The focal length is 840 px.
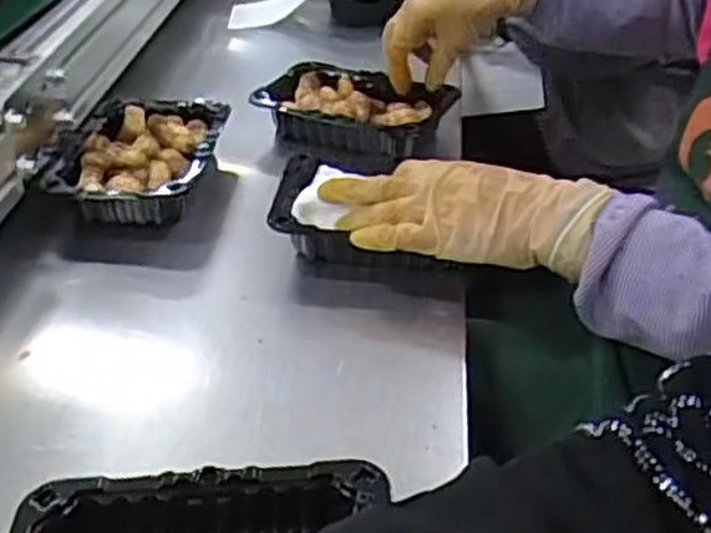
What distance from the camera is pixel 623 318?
545 millimetres

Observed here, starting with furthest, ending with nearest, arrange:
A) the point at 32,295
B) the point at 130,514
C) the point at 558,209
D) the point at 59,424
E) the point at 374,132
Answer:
1. the point at 374,132
2. the point at 32,295
3. the point at 558,209
4. the point at 59,424
5. the point at 130,514

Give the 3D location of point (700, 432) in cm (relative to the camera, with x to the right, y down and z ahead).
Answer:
(12.5, 6.0, 30.4)

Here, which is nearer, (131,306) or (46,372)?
(46,372)

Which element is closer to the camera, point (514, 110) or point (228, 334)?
point (228, 334)

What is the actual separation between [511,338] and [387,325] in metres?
0.109

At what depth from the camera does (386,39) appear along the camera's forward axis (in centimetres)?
83.2

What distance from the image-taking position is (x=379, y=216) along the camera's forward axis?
24.36 inches

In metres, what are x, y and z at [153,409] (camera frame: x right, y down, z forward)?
(-0.129, 0.091, 0.536)

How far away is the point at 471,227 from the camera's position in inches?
23.46

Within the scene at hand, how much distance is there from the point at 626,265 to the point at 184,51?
2.375ft

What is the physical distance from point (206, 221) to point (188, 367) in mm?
193

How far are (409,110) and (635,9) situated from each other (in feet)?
0.792

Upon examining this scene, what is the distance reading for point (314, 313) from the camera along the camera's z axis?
0.613 m

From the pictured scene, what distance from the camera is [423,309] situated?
0.618 m

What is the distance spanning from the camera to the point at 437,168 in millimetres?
633

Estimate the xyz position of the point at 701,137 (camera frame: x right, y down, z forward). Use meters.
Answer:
(0.257, -0.096, 0.620)

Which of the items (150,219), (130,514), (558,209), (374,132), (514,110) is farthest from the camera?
(514,110)

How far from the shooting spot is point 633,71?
3.305 feet

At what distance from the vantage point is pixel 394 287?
0.642 meters

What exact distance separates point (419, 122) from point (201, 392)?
38.5 cm

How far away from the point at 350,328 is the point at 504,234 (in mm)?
128

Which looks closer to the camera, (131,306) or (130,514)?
(130,514)
